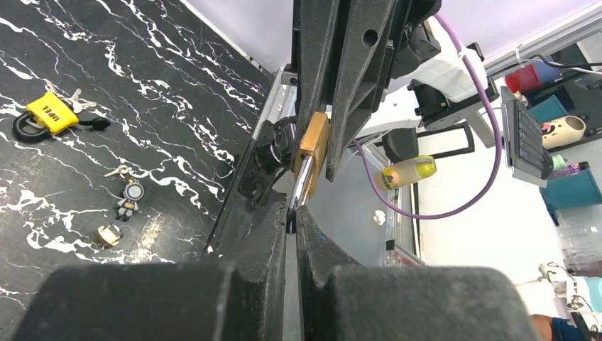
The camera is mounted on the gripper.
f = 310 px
1. Need depth of the silver shackle at (303, 181) from the camera. Measure in millimetres.
152 millimeters
2. How far off is the spot at (136, 106) from whoever took this picture? Measure in millimetres.
506 millimeters
3. please estimate depth for the spot at (129, 184)
Measure in millimetres.
442 millimeters
4. please estimate depth for the spot at (559, 241)
Measure in millimetres.
2013 millimeters
